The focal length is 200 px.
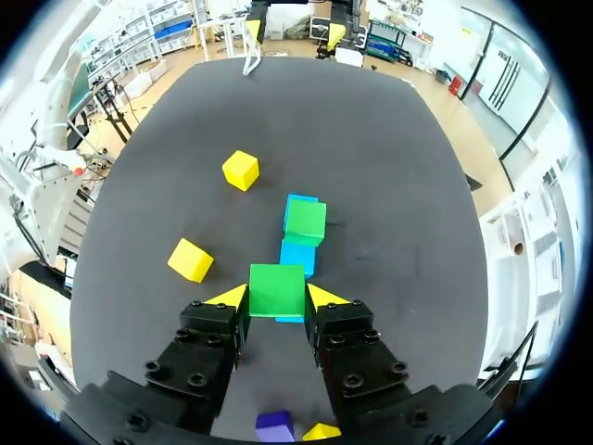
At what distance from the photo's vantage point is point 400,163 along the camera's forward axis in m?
0.25

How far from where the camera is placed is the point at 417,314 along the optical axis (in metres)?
0.17

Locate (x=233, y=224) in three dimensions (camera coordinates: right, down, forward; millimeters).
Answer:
(-55, 10, 211)

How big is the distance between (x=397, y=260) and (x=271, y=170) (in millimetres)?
187

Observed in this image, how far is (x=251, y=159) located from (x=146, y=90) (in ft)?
9.85

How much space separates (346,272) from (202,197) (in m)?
0.19

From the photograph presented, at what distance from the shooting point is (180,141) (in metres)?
0.27

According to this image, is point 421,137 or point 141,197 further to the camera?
point 421,137

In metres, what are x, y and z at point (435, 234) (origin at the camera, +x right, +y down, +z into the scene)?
(0.206, 0.025, 0.206)

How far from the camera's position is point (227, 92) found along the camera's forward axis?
330 mm

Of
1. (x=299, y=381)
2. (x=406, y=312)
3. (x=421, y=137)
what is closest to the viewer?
(x=299, y=381)

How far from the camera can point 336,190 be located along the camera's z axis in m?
0.23

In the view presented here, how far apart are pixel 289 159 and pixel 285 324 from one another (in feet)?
0.65

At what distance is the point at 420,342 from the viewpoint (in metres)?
0.15

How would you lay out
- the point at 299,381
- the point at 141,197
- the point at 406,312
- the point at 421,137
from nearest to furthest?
the point at 299,381 → the point at 406,312 → the point at 141,197 → the point at 421,137

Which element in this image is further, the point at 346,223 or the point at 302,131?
the point at 302,131

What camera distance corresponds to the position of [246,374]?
14.4 cm

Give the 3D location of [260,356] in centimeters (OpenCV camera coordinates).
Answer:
(-2.2, 13.6, 15.3)

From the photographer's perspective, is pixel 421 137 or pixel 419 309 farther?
pixel 421 137

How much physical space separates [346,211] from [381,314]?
123 millimetres

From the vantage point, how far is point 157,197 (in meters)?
0.23

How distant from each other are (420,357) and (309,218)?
0.709 ft

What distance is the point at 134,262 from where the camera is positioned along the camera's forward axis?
0.19m
